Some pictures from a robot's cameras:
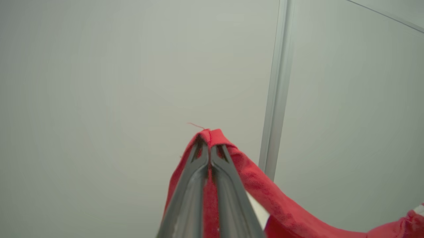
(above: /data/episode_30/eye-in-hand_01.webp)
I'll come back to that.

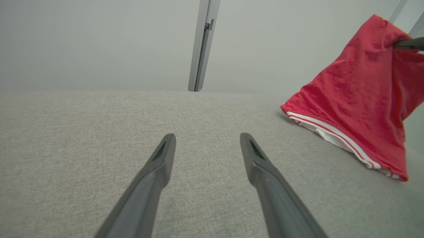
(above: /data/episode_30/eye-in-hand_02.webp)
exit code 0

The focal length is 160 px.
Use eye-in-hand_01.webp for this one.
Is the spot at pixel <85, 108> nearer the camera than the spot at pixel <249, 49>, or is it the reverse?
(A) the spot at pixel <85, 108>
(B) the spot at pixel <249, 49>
A

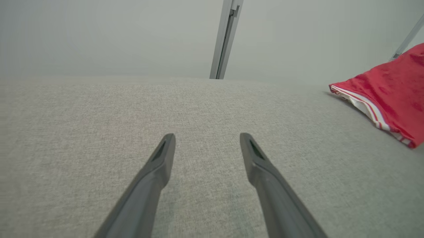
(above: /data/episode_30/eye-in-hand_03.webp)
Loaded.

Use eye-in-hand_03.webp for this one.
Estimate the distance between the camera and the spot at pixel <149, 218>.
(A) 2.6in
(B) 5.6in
A

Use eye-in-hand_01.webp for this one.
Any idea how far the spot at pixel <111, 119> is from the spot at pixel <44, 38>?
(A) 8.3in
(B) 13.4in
A

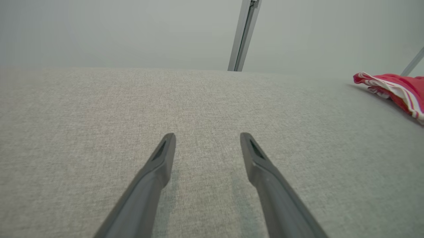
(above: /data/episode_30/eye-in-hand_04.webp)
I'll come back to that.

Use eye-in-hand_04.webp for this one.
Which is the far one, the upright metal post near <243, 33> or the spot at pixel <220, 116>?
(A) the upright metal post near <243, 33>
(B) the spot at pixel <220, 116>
A

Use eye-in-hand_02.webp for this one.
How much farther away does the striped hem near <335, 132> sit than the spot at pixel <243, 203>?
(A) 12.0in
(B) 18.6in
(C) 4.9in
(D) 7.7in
C

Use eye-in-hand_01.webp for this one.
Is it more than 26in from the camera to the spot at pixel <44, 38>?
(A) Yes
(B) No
B

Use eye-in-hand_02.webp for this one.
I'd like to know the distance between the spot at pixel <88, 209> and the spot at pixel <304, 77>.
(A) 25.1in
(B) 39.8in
B

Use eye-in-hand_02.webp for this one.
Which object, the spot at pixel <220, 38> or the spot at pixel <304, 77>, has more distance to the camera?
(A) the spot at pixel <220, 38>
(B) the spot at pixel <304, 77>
B

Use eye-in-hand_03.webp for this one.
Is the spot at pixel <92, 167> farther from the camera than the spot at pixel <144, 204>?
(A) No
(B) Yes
B

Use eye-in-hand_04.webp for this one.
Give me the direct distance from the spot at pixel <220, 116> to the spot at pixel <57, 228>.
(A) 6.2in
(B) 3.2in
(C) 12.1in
A

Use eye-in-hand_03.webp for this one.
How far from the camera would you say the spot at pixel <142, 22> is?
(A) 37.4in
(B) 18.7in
B

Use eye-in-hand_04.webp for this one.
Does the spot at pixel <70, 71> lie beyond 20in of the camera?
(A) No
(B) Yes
A

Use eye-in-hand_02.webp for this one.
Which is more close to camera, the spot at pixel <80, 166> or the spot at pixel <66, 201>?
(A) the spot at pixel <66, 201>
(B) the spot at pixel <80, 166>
A

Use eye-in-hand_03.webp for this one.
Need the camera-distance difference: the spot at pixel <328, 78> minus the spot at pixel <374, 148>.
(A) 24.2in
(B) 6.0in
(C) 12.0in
A

